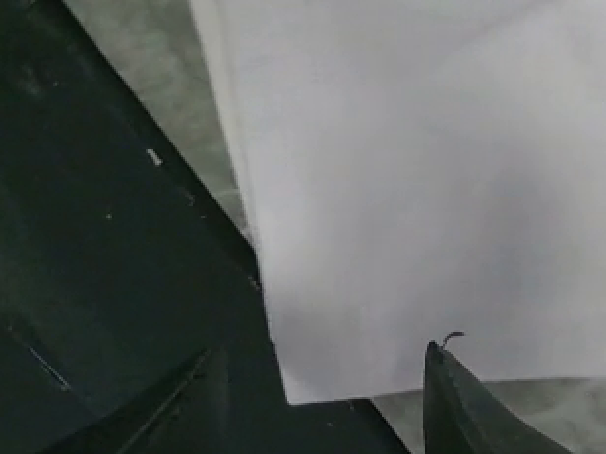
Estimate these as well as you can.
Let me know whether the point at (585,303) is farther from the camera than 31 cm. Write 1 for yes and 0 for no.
0
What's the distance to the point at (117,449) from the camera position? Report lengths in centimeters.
9.4 cm.
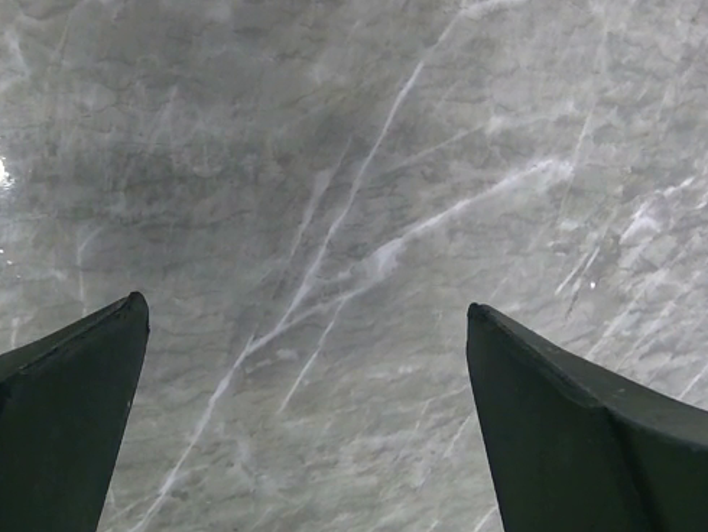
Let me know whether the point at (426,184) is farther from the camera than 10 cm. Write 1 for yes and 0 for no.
1
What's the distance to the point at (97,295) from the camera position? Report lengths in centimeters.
18.7 cm.
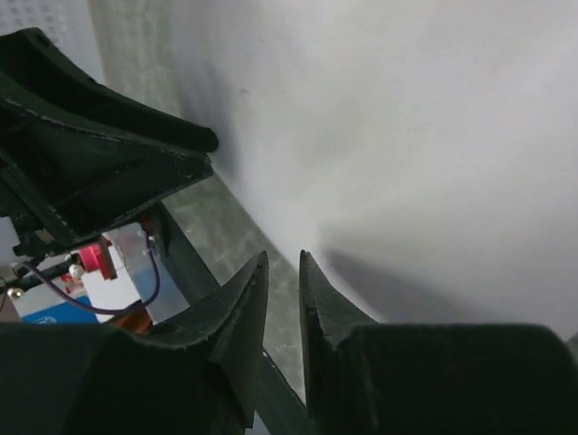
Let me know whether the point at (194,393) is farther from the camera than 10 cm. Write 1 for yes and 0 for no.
0
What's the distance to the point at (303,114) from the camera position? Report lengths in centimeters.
16.7 cm.
